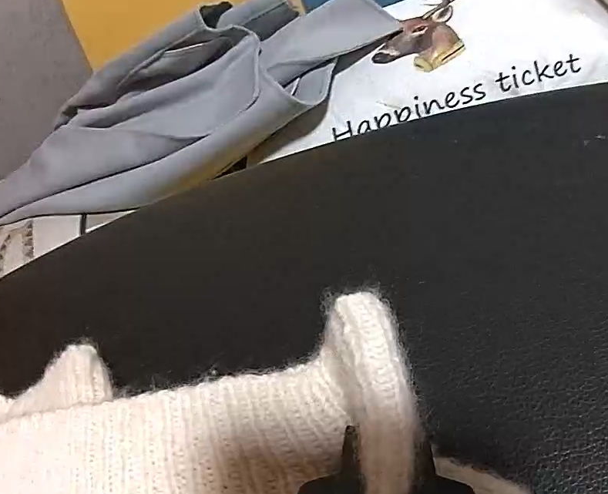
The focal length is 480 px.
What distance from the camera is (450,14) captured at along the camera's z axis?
0.490 metres

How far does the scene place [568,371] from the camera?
0.112 meters

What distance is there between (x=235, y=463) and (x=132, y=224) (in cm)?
19.4

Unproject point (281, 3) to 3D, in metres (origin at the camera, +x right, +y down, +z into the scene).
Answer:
(-0.045, -0.354, 0.626)

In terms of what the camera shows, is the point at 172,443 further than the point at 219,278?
No

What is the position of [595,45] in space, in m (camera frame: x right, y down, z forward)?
(0.293, -0.229, 0.404)

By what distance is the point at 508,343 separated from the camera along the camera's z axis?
0.126 meters

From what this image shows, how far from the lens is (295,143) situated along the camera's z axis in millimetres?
511

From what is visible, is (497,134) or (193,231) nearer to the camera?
(497,134)

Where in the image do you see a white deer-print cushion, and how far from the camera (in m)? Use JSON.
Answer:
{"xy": [502, 40], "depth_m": 0.445}

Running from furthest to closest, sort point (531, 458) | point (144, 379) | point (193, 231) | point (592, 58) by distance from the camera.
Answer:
point (592, 58) → point (193, 231) → point (144, 379) → point (531, 458)

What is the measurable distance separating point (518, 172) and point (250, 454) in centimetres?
14.4

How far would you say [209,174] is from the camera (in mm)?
529

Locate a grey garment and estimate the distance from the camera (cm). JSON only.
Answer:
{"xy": [171, 100], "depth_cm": 62.6}

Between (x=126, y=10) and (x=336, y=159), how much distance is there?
0.662m

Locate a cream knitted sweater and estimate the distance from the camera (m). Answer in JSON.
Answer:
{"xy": [95, 493], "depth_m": 0.134}

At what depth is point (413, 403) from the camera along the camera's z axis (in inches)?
4.92

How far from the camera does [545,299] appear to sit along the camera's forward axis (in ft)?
0.429

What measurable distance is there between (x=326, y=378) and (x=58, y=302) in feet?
0.655

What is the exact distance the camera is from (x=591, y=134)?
176 millimetres
